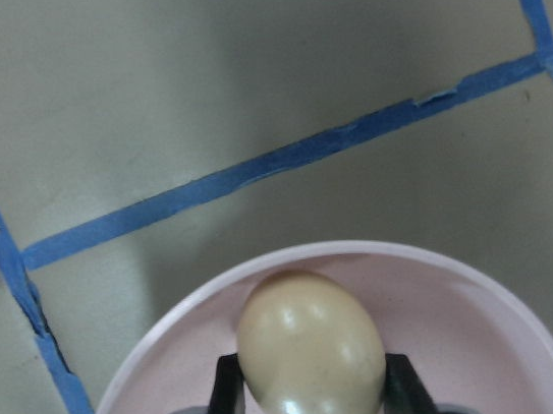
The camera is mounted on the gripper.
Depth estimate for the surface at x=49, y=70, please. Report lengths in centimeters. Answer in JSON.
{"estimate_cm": 17.9}

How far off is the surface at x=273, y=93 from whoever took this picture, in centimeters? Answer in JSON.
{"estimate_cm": 18.9}

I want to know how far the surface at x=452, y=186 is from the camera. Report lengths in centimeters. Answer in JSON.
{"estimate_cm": 20.1}

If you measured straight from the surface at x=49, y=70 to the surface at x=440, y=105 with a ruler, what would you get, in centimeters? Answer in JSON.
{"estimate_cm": 15.5}

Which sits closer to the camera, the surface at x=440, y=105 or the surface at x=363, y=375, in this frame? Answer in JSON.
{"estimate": "surface at x=363, y=375"}

